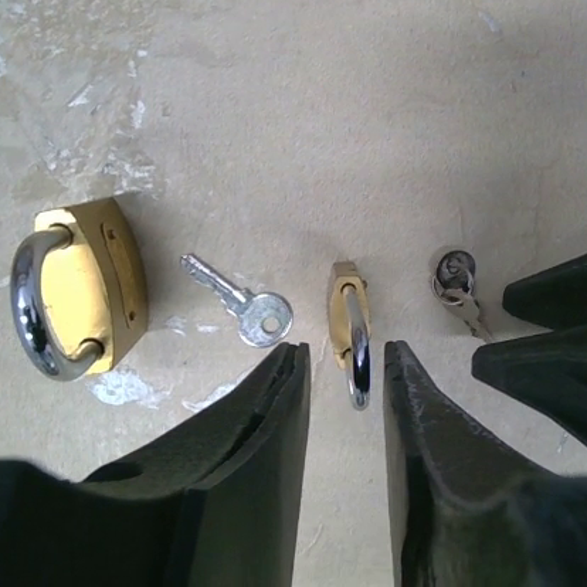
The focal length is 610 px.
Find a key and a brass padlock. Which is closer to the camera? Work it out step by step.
Key: at (261, 311), depth ≈ 21.3 cm
Brass padlock: at (78, 285), depth ≈ 16.7 cm
Compare the depths: 16.7 < 21.3
Answer: brass padlock
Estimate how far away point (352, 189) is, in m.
0.21
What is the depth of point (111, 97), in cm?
19.8
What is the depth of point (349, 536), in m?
0.23
